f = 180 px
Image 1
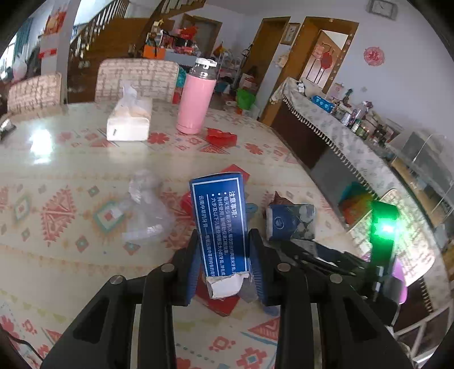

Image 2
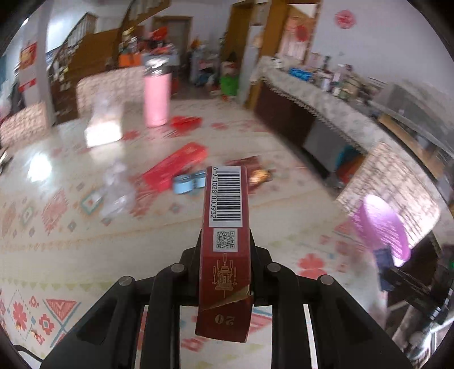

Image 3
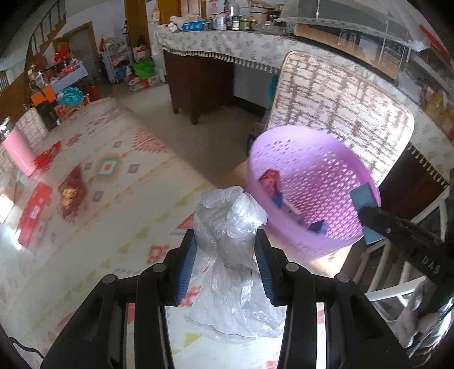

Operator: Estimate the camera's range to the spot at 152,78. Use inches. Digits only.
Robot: 89.2
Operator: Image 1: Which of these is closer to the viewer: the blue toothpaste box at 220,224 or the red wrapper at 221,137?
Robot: blue toothpaste box
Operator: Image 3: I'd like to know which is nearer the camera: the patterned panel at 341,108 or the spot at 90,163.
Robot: spot at 90,163
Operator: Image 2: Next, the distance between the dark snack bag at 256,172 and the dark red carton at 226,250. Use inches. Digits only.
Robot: 9.4
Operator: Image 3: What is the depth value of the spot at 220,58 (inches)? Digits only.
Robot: 33.0
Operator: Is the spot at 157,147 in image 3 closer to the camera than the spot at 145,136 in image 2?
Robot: yes
